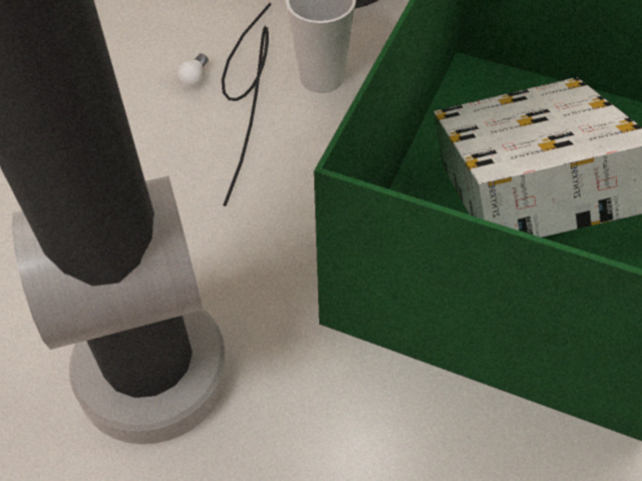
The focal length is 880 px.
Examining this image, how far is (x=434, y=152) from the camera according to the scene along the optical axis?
36.59 inches

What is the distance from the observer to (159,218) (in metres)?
0.597

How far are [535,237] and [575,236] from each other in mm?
286

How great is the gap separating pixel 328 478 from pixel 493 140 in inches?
12.72

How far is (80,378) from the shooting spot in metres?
0.745

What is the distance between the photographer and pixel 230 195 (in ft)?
2.956

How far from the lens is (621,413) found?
720 mm

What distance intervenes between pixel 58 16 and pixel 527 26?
660 mm

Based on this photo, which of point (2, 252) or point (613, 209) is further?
point (2, 252)

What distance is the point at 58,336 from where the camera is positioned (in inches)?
23.71

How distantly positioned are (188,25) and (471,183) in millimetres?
483

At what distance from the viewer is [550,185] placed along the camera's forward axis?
0.703 m

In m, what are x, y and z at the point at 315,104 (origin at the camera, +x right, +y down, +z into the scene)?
(-0.006, -0.152, 0.978)

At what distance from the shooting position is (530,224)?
0.717m

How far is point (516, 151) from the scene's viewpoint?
0.738m

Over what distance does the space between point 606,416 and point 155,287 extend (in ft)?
1.291

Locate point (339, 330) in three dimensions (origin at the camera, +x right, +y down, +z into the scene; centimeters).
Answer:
(1.7, 8.3, 80.5)

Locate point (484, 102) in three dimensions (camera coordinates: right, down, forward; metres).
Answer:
(0.161, -0.136, 0.864)

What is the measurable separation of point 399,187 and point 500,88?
0.609 feet
